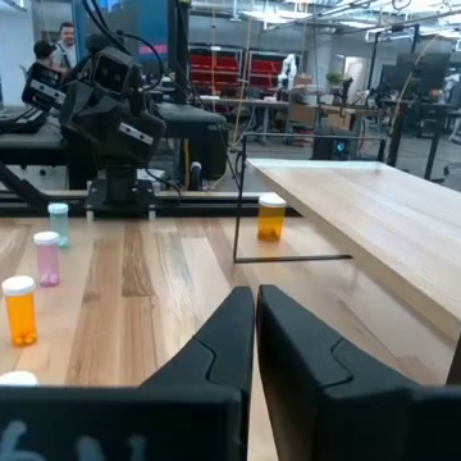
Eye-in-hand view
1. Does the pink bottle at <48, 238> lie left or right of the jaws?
Left for the pink bottle at <48, 238>.
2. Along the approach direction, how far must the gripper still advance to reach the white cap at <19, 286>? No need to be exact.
Looks like 23 cm.
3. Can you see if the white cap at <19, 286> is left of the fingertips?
yes
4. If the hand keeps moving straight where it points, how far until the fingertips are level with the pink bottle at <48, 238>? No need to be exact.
34 cm along the approach axis.
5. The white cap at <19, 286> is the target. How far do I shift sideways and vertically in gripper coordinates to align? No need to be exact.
Go 19 cm left and 12 cm down.
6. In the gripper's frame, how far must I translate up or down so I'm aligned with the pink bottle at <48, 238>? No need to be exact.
Go 12 cm down.
